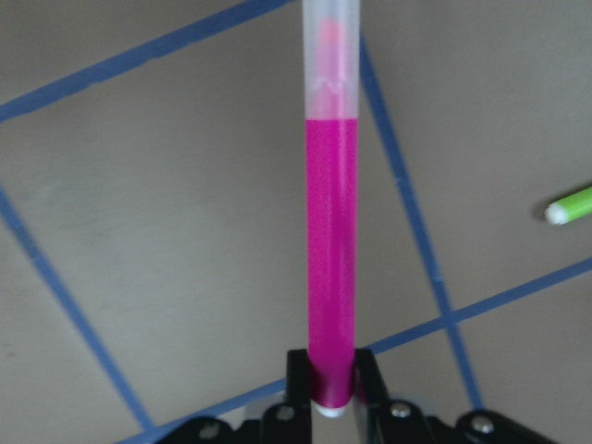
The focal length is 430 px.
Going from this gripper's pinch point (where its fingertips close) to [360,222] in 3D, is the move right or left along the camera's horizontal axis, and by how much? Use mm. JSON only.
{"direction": "right", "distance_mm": 30}

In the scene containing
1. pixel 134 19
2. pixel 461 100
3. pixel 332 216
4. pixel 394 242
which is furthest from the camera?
pixel 394 242

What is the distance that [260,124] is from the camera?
0.866 ft

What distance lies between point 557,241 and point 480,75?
0.429 feet

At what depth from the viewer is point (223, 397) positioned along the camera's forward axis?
31.9cm

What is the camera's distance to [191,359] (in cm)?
30.7

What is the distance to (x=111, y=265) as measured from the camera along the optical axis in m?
0.283

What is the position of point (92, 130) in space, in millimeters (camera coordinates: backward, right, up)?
(-258, -123, 55)

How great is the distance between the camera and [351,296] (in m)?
0.136

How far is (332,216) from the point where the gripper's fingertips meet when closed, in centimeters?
6.9

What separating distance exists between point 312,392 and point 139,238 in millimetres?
178

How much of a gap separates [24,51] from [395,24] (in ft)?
0.701

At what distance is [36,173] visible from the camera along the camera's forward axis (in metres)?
0.262

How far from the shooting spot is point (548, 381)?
33.7 centimetres

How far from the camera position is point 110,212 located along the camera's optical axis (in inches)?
10.73

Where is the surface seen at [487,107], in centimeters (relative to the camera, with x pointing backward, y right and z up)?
(-27.2, 12.0, 7.2)

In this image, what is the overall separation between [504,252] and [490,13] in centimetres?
15.5

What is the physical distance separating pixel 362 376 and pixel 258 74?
0.611ft

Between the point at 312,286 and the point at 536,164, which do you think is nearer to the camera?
the point at 312,286

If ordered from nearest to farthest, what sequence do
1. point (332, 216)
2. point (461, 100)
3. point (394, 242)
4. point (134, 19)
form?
point (332, 216), point (134, 19), point (461, 100), point (394, 242)

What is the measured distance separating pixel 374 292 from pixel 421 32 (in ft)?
0.559

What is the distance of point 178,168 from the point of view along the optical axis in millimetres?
268

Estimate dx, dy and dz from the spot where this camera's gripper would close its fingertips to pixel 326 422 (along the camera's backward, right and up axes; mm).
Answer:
(-171, 10, -97)

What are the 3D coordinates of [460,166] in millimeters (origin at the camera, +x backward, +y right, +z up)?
(-281, 106, 36)

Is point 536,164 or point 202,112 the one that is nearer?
point 202,112

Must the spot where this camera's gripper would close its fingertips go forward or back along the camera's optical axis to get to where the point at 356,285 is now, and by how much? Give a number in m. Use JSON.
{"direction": "forward", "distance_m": 0.140}

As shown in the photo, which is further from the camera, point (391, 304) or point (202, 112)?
point (391, 304)
